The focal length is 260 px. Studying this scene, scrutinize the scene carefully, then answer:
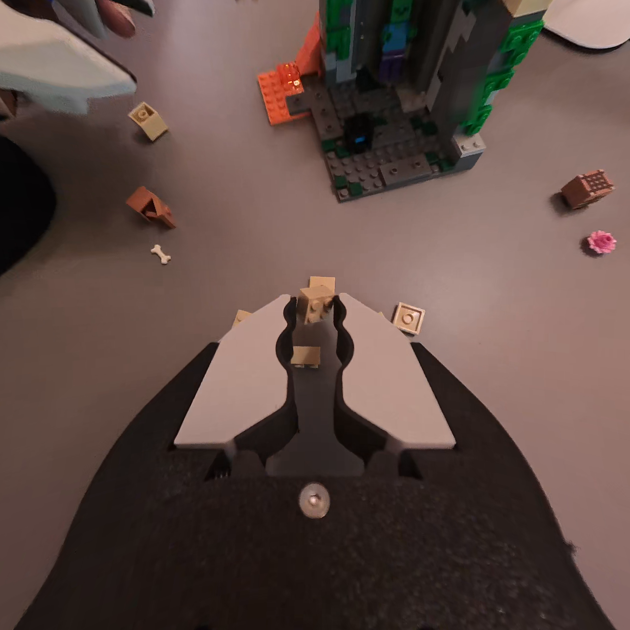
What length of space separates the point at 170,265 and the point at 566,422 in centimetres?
25.7

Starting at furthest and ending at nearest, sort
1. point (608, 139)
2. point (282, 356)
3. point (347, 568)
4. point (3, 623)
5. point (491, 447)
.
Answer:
point (608, 139)
point (3, 623)
point (282, 356)
point (491, 447)
point (347, 568)

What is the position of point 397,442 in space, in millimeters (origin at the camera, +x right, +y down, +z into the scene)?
(20, 31, 63)

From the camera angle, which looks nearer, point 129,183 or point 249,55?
point 129,183

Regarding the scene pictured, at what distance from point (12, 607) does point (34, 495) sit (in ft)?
0.169

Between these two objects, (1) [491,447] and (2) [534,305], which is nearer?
(1) [491,447]

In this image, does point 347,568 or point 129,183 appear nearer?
point 347,568

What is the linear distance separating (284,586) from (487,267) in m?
0.186

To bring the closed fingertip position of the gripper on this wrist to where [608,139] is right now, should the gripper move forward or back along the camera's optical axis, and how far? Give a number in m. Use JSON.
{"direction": "forward", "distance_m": 0.041}

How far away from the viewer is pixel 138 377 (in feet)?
0.537

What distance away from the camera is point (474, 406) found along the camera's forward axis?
72 mm

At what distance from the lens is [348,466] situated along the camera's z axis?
14.6 cm

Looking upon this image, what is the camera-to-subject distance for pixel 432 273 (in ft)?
0.556

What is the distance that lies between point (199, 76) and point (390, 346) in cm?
27.1

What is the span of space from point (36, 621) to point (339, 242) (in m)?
0.177

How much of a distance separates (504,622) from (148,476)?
66 millimetres

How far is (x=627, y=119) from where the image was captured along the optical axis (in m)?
0.188

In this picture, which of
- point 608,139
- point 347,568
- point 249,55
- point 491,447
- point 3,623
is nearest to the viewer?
point 347,568

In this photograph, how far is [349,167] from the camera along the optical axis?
18.5 centimetres

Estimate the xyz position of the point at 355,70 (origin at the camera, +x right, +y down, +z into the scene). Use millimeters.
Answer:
(30, -181, 196)

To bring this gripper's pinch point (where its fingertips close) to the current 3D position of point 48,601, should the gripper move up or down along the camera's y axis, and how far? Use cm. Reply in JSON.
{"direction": "down", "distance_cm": 5.3}

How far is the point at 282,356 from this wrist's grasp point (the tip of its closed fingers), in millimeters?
53

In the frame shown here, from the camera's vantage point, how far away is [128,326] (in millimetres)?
172

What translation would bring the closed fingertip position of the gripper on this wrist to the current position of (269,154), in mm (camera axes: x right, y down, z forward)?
(-34, -111, 53)

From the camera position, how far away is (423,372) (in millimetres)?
83

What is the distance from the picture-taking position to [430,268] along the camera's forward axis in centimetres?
17.0

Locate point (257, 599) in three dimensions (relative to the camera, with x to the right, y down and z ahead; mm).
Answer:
(-9, 42, 39)
